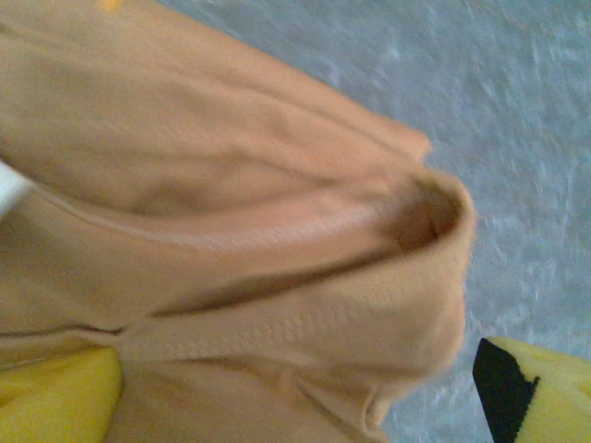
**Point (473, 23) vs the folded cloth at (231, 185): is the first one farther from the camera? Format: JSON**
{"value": true}

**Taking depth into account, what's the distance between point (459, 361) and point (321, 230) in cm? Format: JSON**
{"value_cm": 9.1}

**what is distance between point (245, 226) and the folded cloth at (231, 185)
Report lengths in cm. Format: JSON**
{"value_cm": 1.4}

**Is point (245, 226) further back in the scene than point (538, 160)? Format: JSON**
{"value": false}

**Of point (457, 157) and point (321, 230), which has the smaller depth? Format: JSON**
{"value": "point (321, 230)"}

